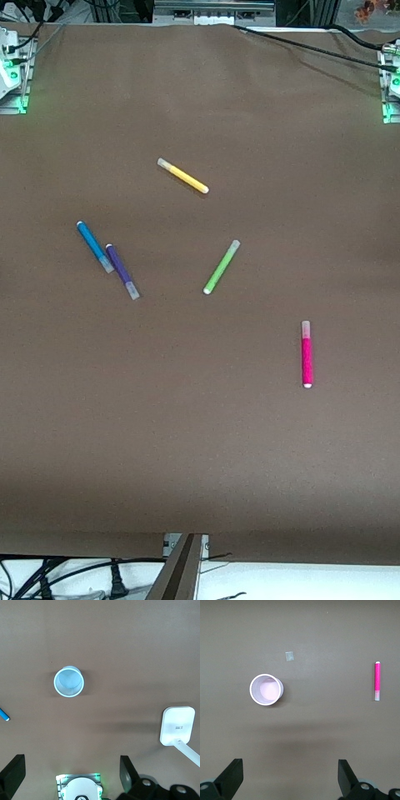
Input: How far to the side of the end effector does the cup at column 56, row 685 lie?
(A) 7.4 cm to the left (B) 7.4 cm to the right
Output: A
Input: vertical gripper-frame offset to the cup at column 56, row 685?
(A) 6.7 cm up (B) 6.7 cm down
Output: A
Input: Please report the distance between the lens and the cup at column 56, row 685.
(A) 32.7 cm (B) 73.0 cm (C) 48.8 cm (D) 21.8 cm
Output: C
